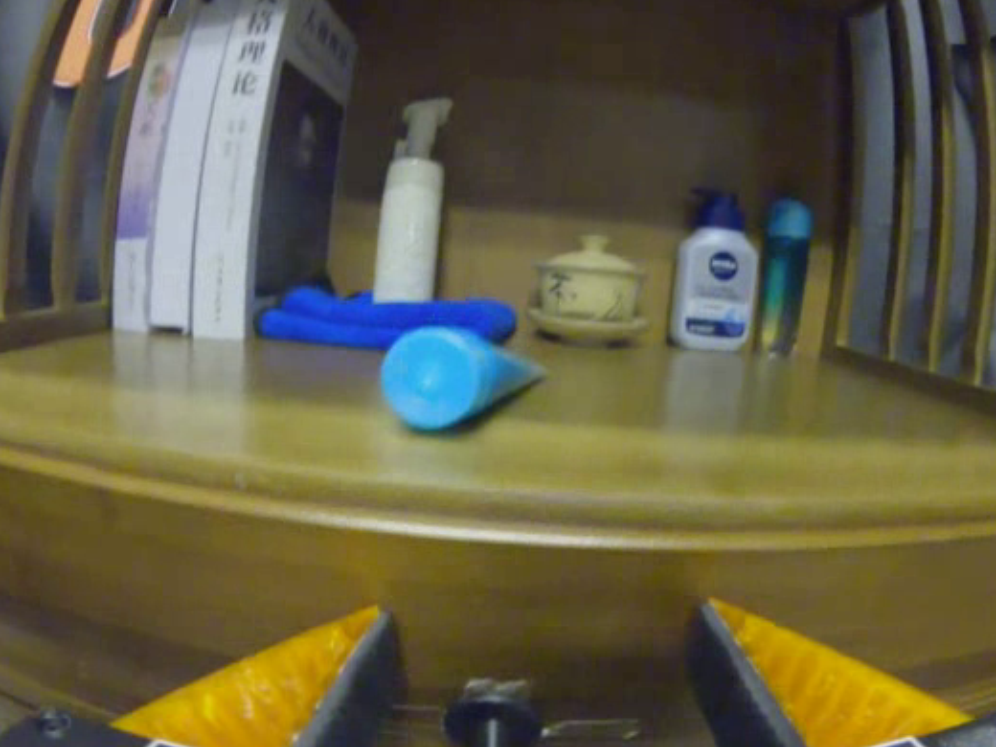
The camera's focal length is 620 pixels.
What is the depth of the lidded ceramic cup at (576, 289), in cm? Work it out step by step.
Real size ≈ 6.9 cm
Edges: (537, 289), (640, 289)
Size in pixels = 640 − 537 = 103 px
Distance = focal length × real size ÷ size in pixels = 620 × 6.9 ÷ 103 = 41.5 cm
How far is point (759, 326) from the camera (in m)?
0.47
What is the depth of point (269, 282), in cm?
35.2
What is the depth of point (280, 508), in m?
0.13
